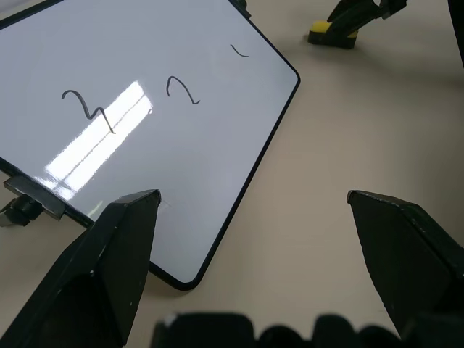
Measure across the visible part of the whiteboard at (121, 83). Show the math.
Actual size ≈ 17.1 cm
Edge pixels: (30, 16), (249, 179)
Size in pixels = √((249 - 30)² + (179 - 16)²) = 273 px
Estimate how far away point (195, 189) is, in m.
0.191
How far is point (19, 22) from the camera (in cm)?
16.0
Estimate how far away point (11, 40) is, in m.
0.155
